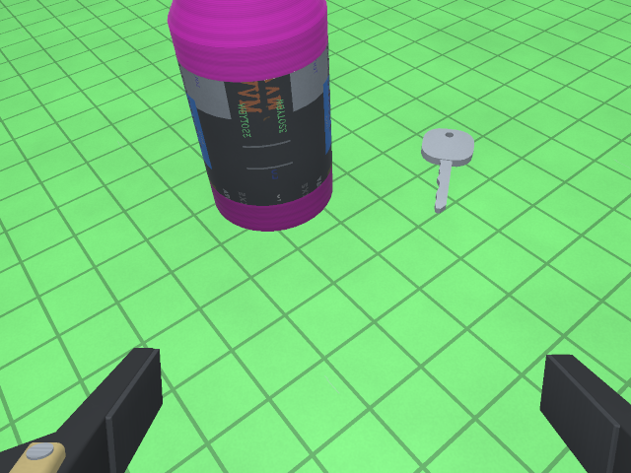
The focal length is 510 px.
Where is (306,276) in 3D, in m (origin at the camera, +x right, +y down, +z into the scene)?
(-0.004, 0.015, 0.198)

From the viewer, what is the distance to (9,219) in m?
0.228

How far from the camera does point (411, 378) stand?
16.7 cm

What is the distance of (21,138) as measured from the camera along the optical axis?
0.888 ft

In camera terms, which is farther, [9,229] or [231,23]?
[9,229]

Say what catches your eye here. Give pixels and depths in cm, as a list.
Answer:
- key (447, 157): 23.7 cm
- bottle (259, 104): 17.1 cm

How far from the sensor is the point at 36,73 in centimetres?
31.7

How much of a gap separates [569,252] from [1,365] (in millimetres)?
212

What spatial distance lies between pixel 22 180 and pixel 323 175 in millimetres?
149

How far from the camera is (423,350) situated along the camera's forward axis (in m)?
0.174

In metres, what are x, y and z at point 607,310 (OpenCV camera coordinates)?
(0.103, 0.026, 0.181)

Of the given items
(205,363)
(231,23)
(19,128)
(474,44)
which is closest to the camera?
(231,23)

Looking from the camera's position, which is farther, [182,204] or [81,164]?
[81,164]

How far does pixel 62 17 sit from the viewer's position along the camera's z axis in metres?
0.372

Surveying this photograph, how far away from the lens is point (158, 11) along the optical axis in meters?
0.371

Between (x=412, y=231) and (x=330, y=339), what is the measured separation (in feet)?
0.201

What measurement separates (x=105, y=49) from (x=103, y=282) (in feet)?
0.656

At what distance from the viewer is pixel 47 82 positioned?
30.9 centimetres
